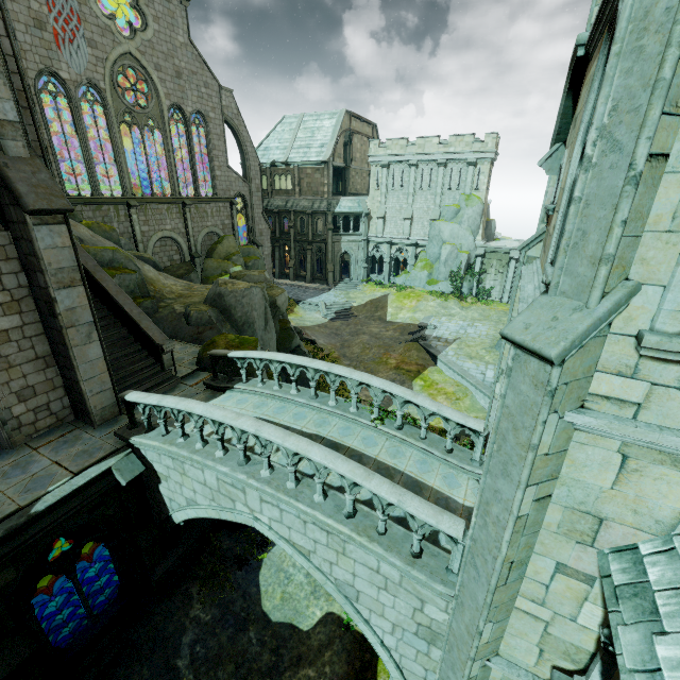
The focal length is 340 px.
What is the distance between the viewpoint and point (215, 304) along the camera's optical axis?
16.6 meters

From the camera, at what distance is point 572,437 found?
3.81 metres

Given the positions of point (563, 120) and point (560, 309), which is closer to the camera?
point (560, 309)

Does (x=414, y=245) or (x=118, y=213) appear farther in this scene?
(x=414, y=245)

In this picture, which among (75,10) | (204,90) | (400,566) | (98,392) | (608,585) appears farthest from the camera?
(204,90)

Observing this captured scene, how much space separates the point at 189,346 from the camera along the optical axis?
49.4ft

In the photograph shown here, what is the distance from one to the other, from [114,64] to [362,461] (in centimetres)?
3077

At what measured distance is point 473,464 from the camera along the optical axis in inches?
332

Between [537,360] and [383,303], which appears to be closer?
[537,360]

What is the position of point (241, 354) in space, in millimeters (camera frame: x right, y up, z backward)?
(-3148, -459, -10891)

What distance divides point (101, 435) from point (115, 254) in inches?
417

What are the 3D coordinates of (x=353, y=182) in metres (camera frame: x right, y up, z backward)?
(1.81, 21.48, -46.28)

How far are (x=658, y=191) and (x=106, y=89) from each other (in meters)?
31.3

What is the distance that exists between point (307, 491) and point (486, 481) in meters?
3.94

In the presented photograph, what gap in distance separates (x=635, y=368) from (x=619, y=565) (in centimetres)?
232

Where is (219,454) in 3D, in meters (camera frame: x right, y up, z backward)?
(-2.82, -2.67, -7.95)

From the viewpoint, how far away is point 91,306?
9281 mm

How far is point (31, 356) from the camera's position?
917cm

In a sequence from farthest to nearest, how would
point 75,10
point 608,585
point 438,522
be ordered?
point 75,10
point 438,522
point 608,585

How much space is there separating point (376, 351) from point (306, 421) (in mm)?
19902

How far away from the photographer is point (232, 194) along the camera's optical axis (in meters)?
34.3

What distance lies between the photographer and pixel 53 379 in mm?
9750

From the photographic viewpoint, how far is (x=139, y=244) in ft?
86.3
